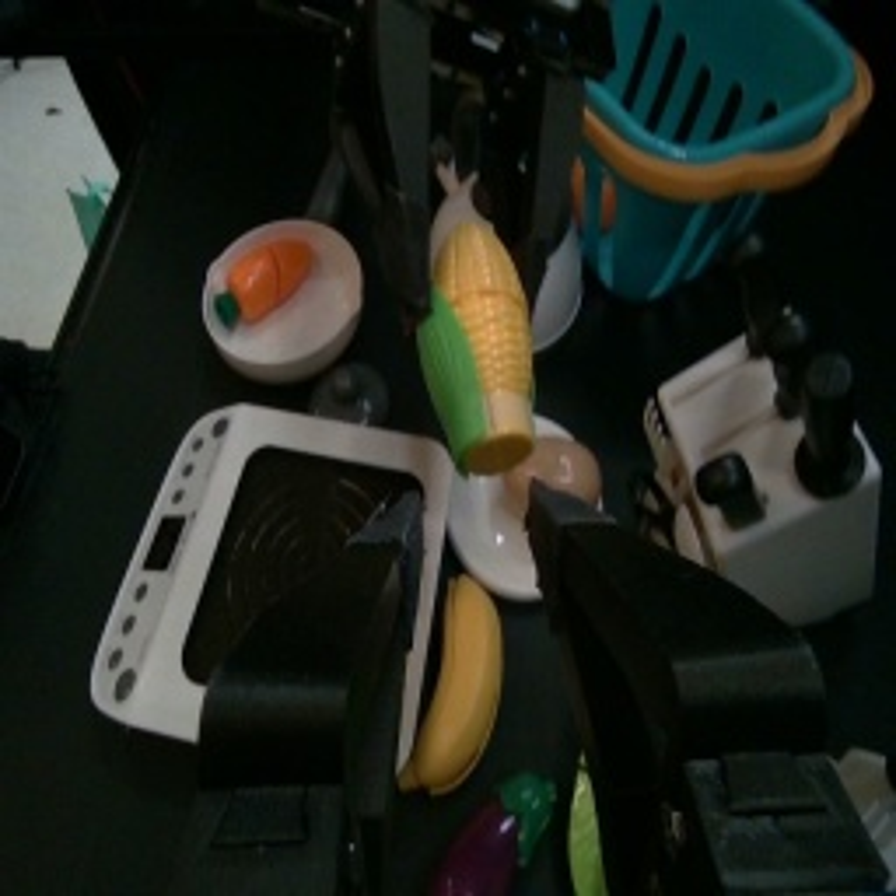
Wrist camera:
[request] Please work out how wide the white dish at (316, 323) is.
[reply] Approximately 0.110 meters.
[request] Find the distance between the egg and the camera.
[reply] Approximately 0.320 meters.
